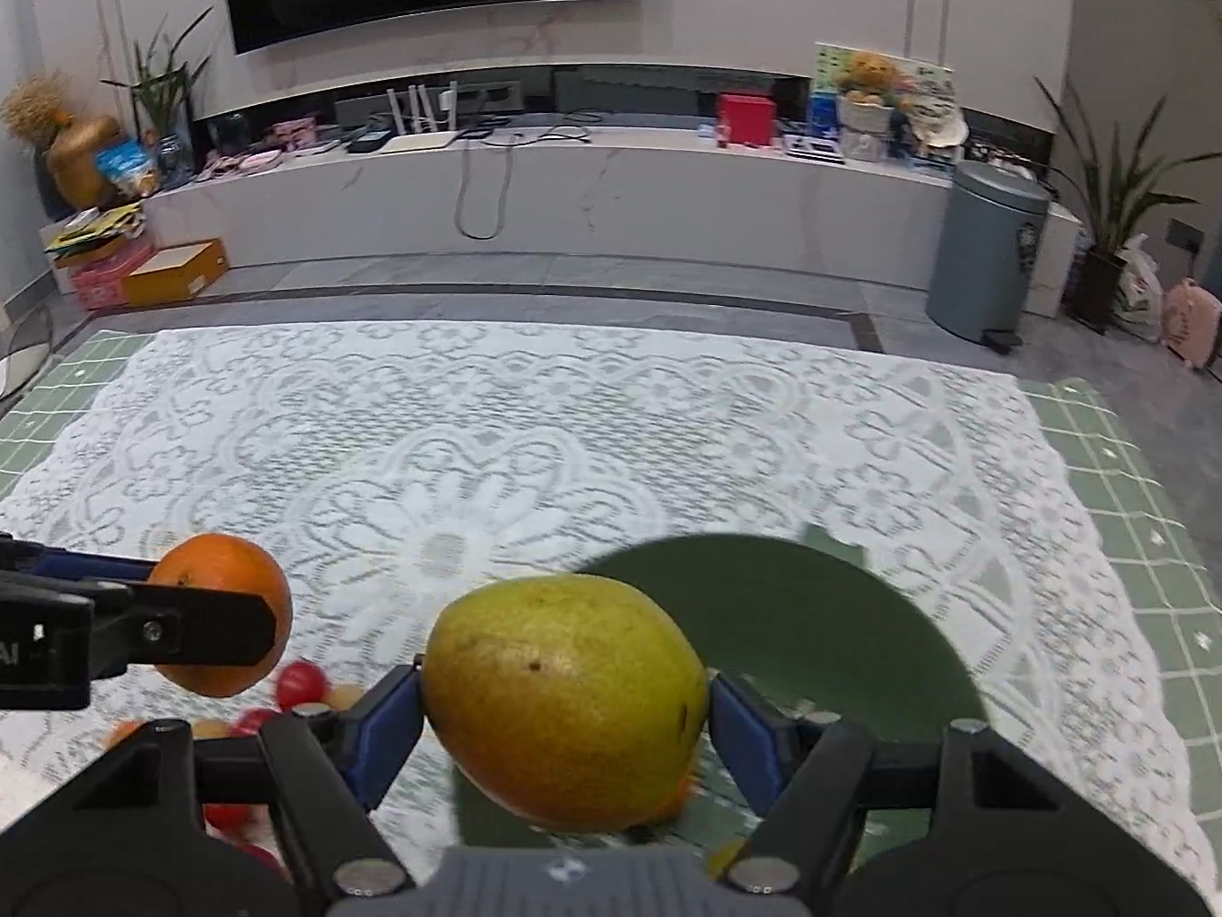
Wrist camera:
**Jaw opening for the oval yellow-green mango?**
The oval yellow-green mango: about 5.8 centimetres.

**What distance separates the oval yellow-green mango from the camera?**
About 12.1 centimetres from the camera.

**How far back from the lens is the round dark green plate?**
The round dark green plate sits about 27.5 centimetres away.

